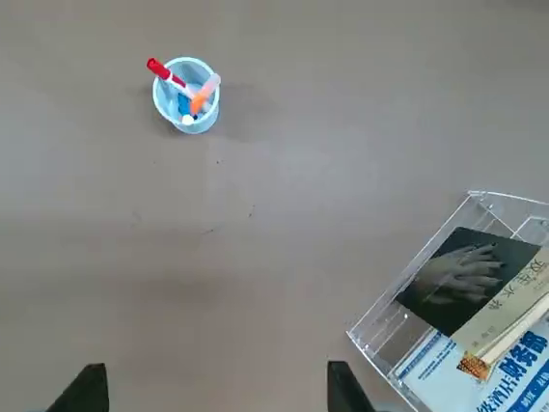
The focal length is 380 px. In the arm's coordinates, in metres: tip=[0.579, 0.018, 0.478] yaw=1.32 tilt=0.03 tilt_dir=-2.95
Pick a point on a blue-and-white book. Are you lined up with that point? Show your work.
Blue-and-white book: at (493, 398)
Spot straight below the gripper: (240, 240)
Gap right in the image ~ 0.296 m
Gap up in the image ~ -0.164 m
Image right, in the arm's axes = (cos(yaw), sin(yaw)) = (cos(1.32), sin(1.32)) = (0.248, 0.969)
Image up, in the arm's axes = (-sin(yaw), cos(yaw)) = (-0.969, 0.248)
Move = gap right * image right + gap up * image up = 0.296 * (0.248, 0.969) + (-0.164) * (-0.969, 0.248) = (0.232, 0.246) m
New position = tip + move = (0.579, 0.018) + (0.232, 0.246) = (0.811, 0.264) m
Length of the move = sqrt(0.232**2 + 0.246**2) = 0.338 m
Lined up (within 0.02 m)? 0.338 >= 0.02, so no
